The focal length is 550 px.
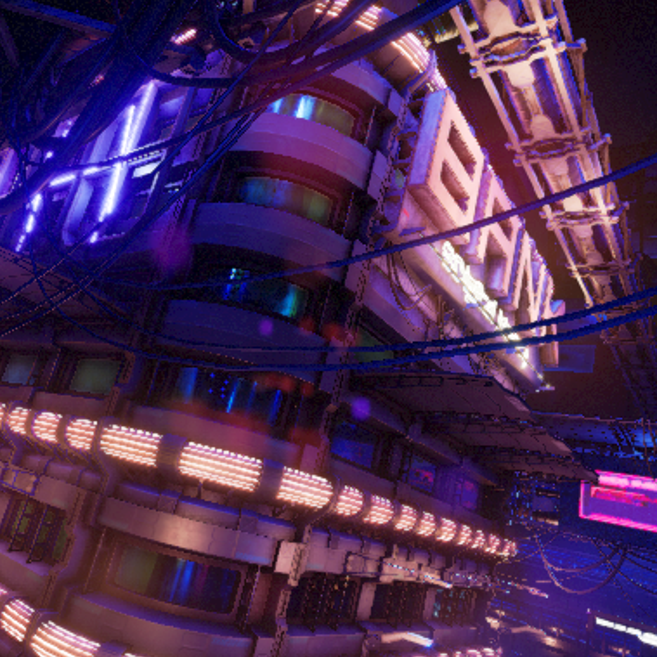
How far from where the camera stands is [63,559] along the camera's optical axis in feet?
43.0

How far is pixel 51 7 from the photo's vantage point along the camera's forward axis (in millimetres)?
7310

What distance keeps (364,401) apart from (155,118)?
1239cm

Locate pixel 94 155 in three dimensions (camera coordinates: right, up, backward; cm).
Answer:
(-865, 633, -2057)

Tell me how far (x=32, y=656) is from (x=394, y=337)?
13293 mm

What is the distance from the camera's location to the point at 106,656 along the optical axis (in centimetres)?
1117

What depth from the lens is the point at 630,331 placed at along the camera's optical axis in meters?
35.6

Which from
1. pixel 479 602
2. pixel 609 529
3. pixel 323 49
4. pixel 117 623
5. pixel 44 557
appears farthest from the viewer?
pixel 609 529

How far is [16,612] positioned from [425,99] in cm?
1799

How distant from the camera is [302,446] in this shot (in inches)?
559

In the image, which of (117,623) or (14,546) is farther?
(14,546)

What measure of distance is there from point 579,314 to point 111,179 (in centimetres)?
1890

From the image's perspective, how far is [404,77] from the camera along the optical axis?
60.3ft

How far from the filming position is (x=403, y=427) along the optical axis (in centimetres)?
1870

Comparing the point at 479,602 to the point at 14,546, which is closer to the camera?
the point at 14,546

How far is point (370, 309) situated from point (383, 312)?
2.65ft

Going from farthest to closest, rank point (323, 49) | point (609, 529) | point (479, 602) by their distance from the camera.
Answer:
1. point (609, 529)
2. point (479, 602)
3. point (323, 49)

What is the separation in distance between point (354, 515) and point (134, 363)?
287 inches

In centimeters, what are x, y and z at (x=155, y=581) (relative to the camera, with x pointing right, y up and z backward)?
(-421, -615, -1292)

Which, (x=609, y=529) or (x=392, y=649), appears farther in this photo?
(x=609, y=529)

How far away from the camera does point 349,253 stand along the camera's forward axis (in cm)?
1597

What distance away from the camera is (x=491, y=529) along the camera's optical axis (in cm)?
2551

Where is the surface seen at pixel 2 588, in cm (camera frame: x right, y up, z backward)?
(-862, -689, -1392)
